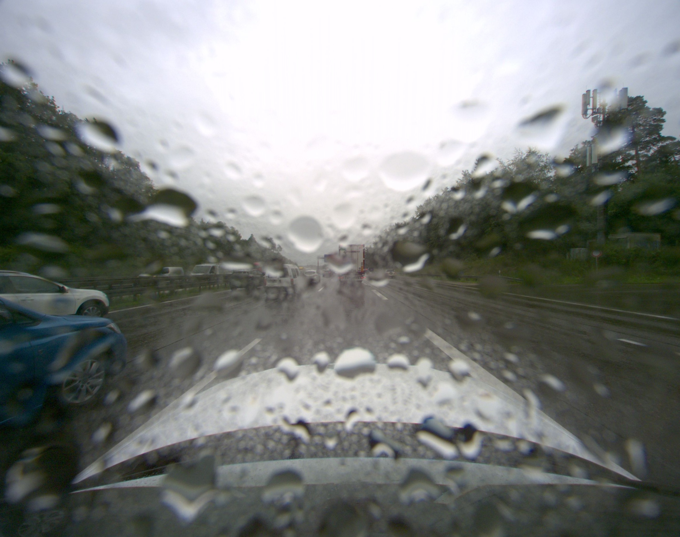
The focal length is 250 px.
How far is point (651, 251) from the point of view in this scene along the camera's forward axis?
21370 mm

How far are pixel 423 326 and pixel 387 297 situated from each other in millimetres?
6539

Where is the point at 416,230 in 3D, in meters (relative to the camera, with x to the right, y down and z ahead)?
(20.67, -10.28, 73.09)

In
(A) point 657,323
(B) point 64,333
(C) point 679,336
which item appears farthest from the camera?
(A) point 657,323

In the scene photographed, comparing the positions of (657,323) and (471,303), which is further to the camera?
(471,303)

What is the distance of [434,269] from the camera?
46.4 metres

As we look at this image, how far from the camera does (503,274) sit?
26752 millimetres

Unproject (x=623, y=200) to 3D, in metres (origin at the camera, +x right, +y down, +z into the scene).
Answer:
(32.80, -7.66, 29.96)

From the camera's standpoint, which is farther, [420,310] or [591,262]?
[591,262]

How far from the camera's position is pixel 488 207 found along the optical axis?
118 feet

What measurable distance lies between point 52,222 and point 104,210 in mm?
16247

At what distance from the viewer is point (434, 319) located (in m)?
7.47

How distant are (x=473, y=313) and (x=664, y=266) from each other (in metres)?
24.3

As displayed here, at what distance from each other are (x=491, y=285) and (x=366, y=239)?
44.2ft

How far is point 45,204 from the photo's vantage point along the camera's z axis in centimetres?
3535

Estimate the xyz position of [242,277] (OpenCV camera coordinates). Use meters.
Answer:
(-7.40, 0.72, 18.31)

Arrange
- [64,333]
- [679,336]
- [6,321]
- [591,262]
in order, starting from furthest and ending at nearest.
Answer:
1. [591,262]
2. [679,336]
3. [64,333]
4. [6,321]

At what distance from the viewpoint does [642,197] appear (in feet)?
91.9

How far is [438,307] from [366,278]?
52.4ft

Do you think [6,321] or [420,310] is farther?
[420,310]

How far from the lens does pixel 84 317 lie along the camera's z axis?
9.25ft

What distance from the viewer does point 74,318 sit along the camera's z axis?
2804 mm

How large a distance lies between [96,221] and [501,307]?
56917mm
